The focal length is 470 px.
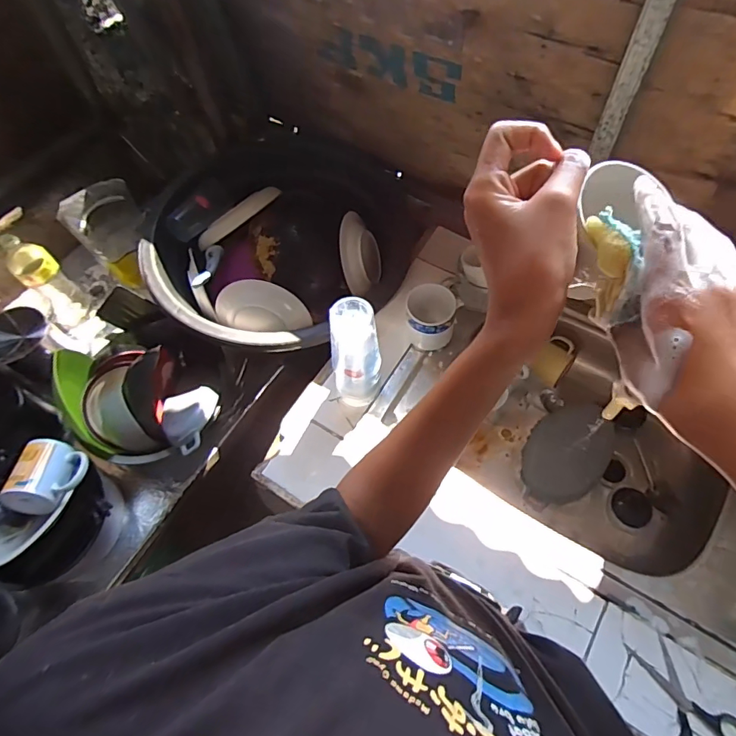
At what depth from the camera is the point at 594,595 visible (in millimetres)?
655

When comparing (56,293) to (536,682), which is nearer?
(536,682)

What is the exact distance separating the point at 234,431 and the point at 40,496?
0.355 m

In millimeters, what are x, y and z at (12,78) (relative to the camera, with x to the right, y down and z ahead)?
(-767, -623, 999)

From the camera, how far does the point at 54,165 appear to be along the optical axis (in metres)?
1.140

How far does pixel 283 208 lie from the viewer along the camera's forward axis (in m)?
0.935

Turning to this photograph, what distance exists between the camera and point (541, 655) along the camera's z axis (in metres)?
0.358

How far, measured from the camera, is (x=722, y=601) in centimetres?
64.8

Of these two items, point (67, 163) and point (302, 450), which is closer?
point (302, 450)

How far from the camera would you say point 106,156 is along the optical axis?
4.008 feet

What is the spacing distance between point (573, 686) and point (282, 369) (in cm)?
81.0

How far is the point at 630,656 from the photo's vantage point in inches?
24.49

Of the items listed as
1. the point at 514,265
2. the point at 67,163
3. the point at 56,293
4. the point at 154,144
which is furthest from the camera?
the point at 154,144

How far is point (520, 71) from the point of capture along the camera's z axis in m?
0.675

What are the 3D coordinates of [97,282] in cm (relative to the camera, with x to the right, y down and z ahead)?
(-66.3, -20.8, 113.8)

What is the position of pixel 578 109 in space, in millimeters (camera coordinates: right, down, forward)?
(300, -370, 667)

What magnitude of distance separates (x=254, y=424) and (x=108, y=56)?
0.934 metres

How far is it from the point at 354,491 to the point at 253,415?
70.4 centimetres

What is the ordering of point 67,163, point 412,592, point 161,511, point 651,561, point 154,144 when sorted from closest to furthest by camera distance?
1. point 412,592
2. point 651,561
3. point 161,511
4. point 67,163
5. point 154,144

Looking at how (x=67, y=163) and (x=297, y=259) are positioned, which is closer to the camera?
(x=297, y=259)

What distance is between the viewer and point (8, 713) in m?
0.141

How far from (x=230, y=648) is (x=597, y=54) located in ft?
2.456

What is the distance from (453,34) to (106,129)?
3.170 ft
